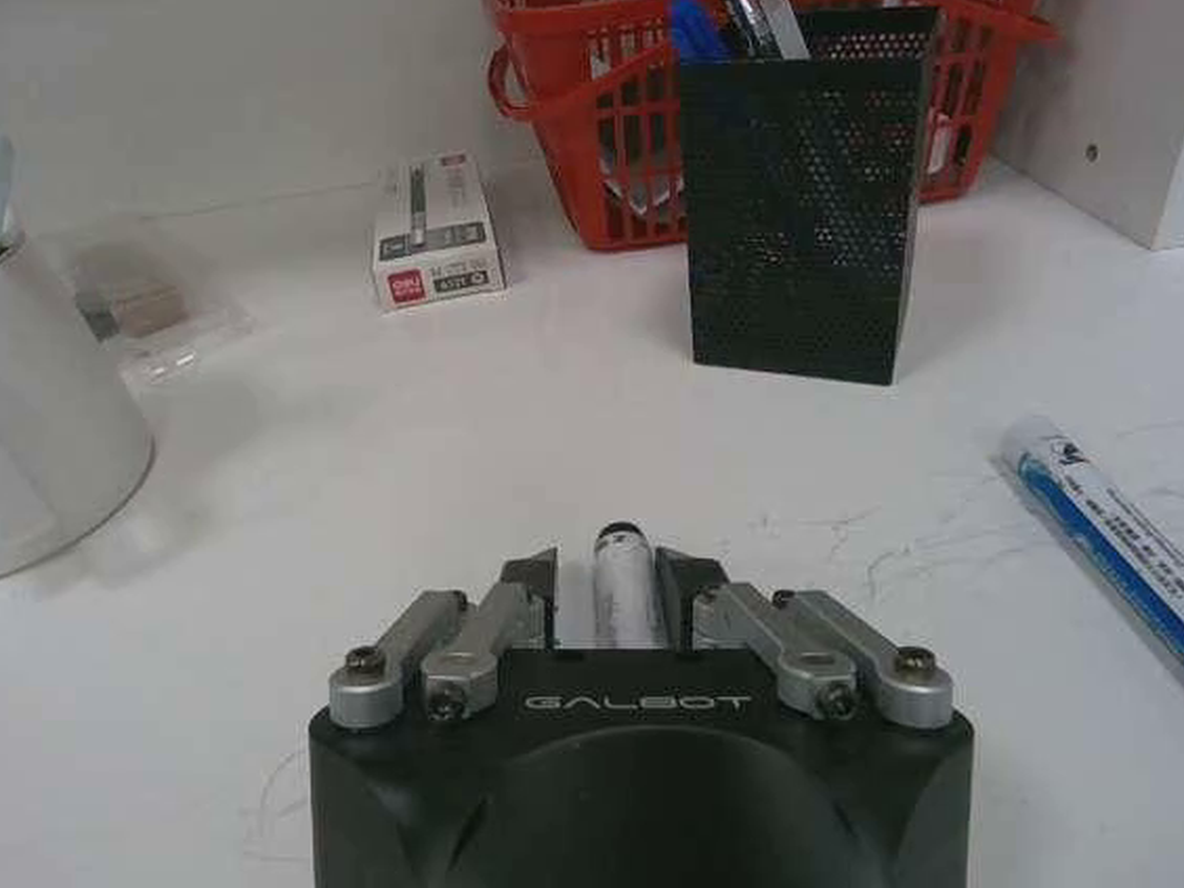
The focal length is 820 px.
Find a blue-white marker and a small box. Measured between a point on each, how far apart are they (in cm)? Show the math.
Blue-white marker: at (1145, 563), depth ≈ 19.3 cm
Small box: at (435, 231), depth ≈ 38.9 cm
Gap across the image ≈ 23.1 cm
Depth gap = 38.9 - 19.3 = 19.6 cm
Straight-line distance = √(gap across the image² + depth gap²) = √(23.1² + 19.6²) = 30.3 cm
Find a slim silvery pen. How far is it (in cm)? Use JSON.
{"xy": [620, 584], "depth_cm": 20.6}
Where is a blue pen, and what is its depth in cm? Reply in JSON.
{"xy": [698, 28], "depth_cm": 24.4}
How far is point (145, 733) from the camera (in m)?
0.205
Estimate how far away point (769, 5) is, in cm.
28.8
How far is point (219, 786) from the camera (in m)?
0.190
